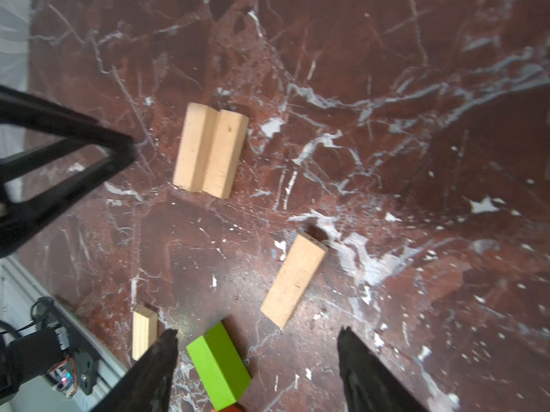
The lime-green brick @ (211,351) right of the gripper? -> No.
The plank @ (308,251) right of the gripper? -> Yes.
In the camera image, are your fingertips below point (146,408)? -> No.
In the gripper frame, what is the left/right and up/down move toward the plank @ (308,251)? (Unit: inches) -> Right 1.7 inches; down 1.0 inches.
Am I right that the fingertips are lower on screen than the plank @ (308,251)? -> Yes.
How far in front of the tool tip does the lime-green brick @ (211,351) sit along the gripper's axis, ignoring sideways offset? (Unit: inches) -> ~3.1 inches.
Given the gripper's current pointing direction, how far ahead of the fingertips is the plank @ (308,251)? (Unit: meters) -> ~0.088 meters.
